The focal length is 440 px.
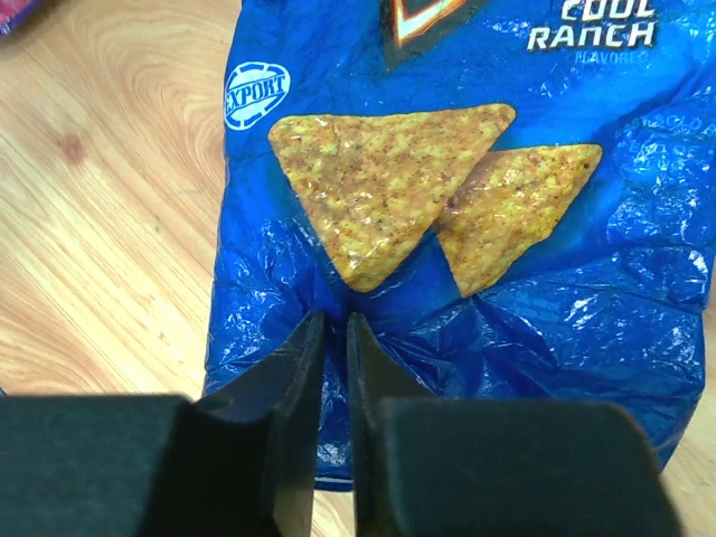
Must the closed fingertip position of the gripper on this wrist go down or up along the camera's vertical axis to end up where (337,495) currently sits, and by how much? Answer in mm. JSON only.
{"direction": "down", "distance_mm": 75}

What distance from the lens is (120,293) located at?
7.90 inches

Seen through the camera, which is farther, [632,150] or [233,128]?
[233,128]

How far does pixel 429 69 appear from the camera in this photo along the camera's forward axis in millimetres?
141

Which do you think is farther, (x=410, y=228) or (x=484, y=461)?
(x=410, y=228)

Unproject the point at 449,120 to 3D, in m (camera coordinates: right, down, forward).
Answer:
(0.030, -0.046, 0.136)

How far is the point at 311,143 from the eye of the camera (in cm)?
14.0

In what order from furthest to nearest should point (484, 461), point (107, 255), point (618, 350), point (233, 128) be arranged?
point (107, 255) > point (233, 128) > point (618, 350) > point (484, 461)

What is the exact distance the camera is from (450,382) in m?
0.134

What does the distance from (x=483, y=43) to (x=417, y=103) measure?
0.094 ft

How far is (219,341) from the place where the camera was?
148 mm

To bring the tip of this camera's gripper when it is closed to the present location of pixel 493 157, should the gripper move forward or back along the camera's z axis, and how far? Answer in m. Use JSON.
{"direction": "back", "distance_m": 0.018}

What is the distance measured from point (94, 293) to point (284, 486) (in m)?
0.185

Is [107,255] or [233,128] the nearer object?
[233,128]

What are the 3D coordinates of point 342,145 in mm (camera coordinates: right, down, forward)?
(-4, -38, 139)

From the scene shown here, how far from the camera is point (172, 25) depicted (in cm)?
19.7

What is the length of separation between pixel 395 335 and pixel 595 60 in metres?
0.104

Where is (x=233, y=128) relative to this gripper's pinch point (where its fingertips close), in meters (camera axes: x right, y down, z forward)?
(-0.036, -0.067, 0.001)

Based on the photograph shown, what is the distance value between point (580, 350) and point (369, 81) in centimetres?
10.6

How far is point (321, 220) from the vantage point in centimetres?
13.4

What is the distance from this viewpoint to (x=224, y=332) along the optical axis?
14.7 centimetres

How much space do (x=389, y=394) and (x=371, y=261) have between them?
56 mm

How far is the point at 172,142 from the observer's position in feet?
0.643

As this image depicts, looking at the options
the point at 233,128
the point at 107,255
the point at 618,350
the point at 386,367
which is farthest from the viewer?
the point at 107,255

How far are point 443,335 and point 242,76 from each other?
0.369 feet

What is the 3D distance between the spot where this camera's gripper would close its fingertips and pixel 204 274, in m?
0.076

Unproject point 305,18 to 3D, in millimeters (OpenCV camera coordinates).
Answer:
(-17, -87, 151)
